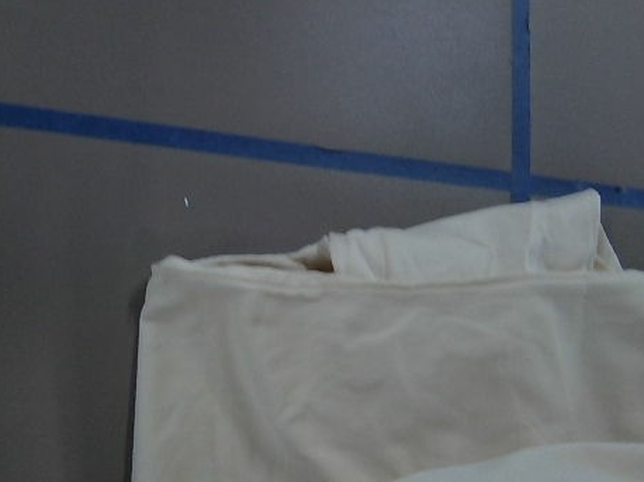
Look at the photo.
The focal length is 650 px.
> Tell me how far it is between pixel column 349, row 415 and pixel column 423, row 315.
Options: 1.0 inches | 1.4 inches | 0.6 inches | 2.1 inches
2.1 inches
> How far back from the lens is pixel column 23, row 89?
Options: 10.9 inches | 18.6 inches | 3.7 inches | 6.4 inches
10.9 inches
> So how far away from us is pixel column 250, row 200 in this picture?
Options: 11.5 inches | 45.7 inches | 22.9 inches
11.5 inches
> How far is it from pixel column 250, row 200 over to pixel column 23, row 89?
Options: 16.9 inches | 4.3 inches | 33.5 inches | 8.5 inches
4.3 inches
